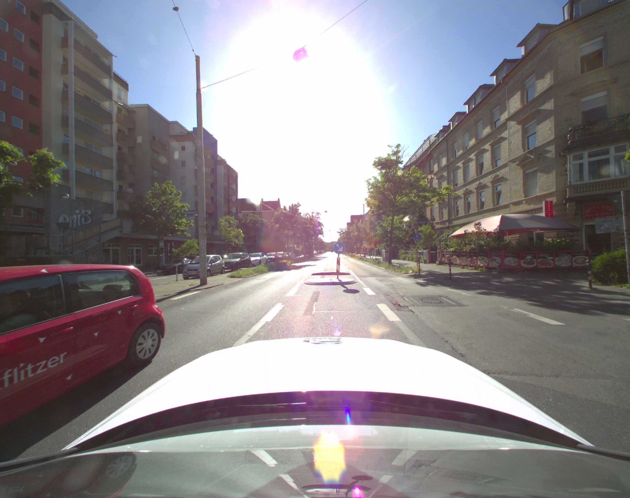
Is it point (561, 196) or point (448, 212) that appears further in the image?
point (448, 212)

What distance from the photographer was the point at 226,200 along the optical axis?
170ft

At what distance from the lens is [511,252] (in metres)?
13.2

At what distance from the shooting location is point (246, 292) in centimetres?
902

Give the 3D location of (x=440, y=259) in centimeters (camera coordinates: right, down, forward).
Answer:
(1057, 102, 2059)

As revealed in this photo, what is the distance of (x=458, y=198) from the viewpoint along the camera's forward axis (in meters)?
28.7

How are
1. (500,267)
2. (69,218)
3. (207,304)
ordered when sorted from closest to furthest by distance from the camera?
(207,304) → (500,267) → (69,218)

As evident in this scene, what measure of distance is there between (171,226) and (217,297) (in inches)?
802

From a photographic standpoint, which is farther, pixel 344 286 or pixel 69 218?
pixel 69 218

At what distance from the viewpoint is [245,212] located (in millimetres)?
67592

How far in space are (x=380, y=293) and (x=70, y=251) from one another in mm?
20475

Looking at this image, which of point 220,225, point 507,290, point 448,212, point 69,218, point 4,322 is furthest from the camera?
point 220,225

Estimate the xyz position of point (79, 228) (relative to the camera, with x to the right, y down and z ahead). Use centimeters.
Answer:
(-1820, -143, 1788)

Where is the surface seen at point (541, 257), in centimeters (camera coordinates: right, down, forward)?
(1256, 55, 1332)

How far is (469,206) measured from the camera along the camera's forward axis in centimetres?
2708

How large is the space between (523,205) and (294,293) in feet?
67.3

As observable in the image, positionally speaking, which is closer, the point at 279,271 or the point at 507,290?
the point at 507,290

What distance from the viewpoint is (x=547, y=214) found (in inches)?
631

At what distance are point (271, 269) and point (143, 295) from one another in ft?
59.2

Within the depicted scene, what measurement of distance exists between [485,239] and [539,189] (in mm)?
7236

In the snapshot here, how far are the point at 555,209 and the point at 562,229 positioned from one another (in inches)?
63.2

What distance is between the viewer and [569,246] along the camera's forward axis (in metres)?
13.1

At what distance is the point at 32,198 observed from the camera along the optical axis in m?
15.2
